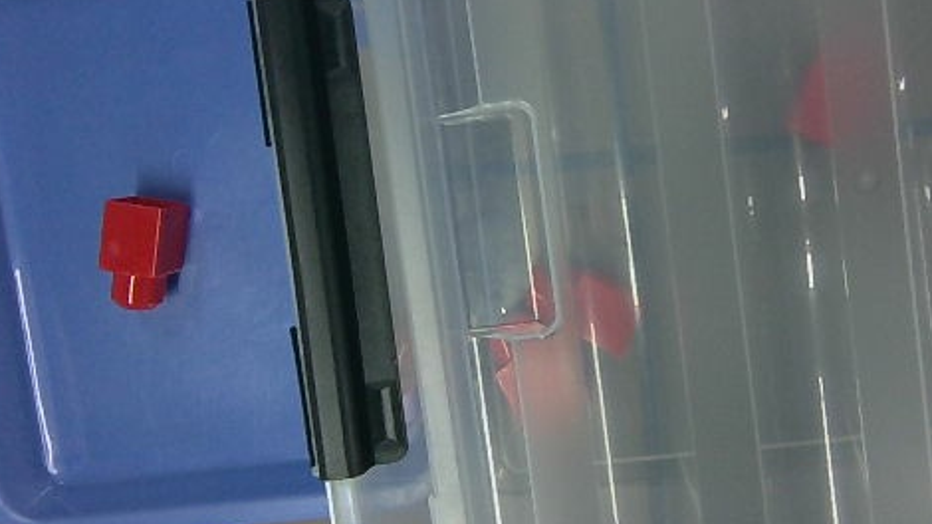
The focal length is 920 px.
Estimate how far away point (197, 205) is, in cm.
49.9
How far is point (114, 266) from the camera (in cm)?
47.4
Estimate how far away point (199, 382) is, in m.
0.51
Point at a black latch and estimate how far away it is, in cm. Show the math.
Pixel: (328, 235)
Endpoints: (287, 236), (379, 224)
Size in the image = √((379 - 287)² + (236 - 224)²) = 93 px
Physical size ≈ 3.2 cm
Distance = focal length · physical size / size in the image = 920 · 3.2 / 93 = 31.7 cm
